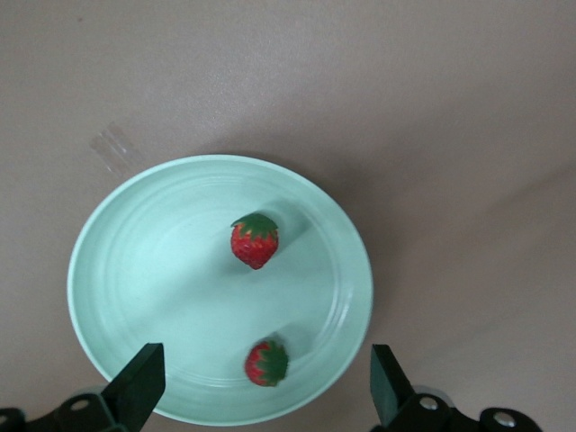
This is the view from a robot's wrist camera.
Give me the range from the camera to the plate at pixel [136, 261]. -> 0.239 metres
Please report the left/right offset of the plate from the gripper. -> left 0.096 metres
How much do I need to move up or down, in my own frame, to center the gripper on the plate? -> up 0.027 metres
